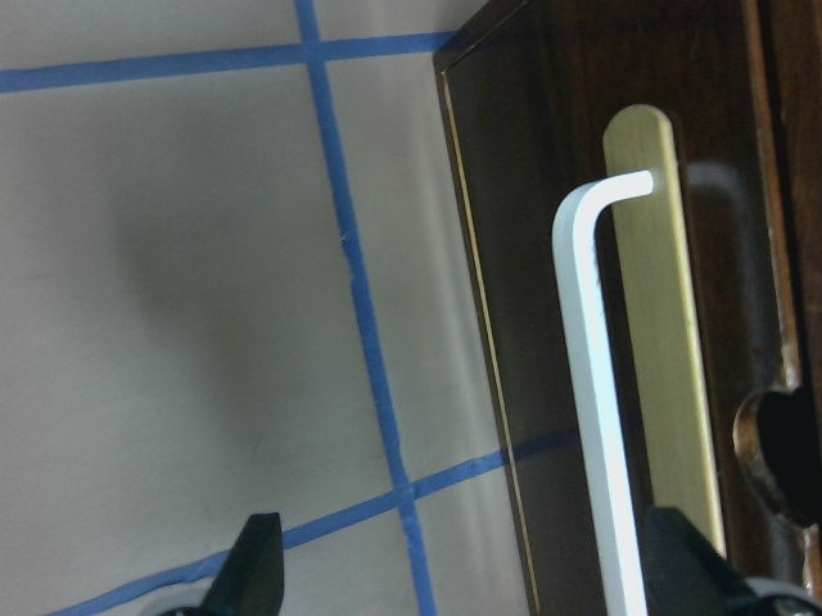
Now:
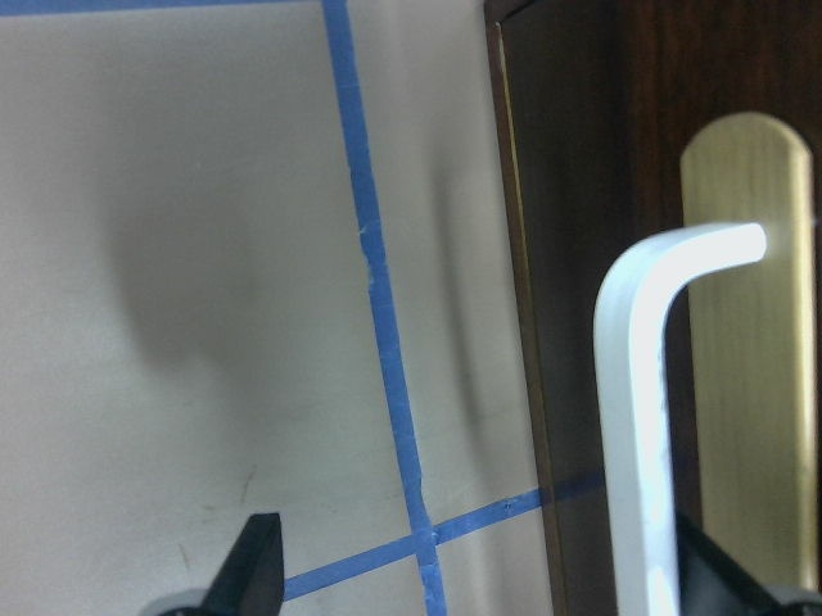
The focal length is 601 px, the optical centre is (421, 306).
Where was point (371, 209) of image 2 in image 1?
[350, 220]
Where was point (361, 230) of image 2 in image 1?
[342, 237]
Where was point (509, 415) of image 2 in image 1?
[470, 387]
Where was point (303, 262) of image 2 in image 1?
[297, 263]
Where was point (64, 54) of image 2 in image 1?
[112, 108]
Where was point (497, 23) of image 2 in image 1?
[443, 72]
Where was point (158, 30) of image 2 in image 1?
[182, 87]
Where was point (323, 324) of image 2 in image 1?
[314, 312]
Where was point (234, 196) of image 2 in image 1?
[242, 212]
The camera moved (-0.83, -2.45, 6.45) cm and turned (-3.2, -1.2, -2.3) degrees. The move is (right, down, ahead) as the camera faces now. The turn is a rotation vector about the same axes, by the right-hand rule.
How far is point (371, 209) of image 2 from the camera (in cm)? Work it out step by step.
Same point in image 1: (350, 220)
Lens distortion: small
With the camera's turn undone = (350, 220) rotated by (3.2, 1.2, 2.3) degrees = (366, 183)
Disparity in y = 183 - 209 = -26 px
Pixels from centre = 183 - 306 = -123 px
Depth = (focal length · move down - pixels from centre · move ahead) / disparity = (601 · (-2.45) - (-123) · 6.45) / (-26) = (-1472.45 - (-793.35)) / (-26) = -679.1 / (-26) = 26.1 cm
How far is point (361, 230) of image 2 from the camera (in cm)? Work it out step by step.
Same point in image 1: (342, 237)
Lens distortion: small
With the camera's turn undone = (342, 237) rotated by (3.2, 1.2, 2.3) degrees = (358, 200)
Disparity in y = 200 - 230 = -30 px
Pixels from centre = 200 - 306 = -106 px
Depth = (focal length · move down - pixels from centre · move ahead) / disparity = (601 · (-2.45) - (-106) · 6.45) / (-30) = (-1472.45 - (-683.7)) / (-30) = -788.75 / (-30) = 26.3 cm
